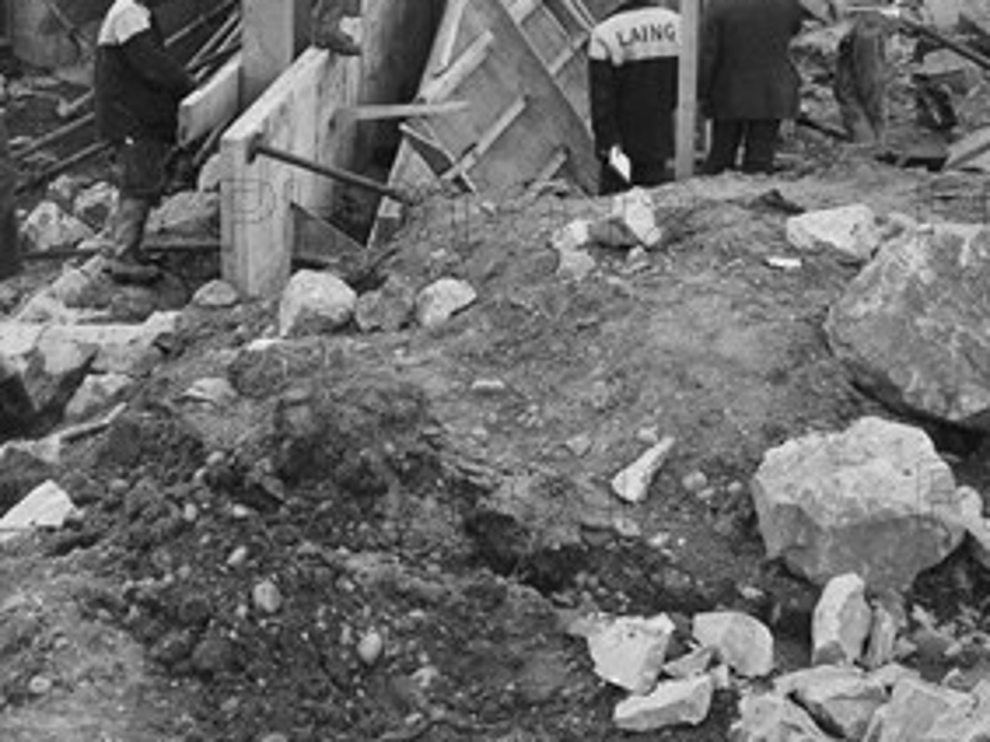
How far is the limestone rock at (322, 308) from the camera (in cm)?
890.6
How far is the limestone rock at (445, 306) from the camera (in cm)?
847.3
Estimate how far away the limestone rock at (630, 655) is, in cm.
619.1
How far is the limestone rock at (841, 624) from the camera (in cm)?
618.0
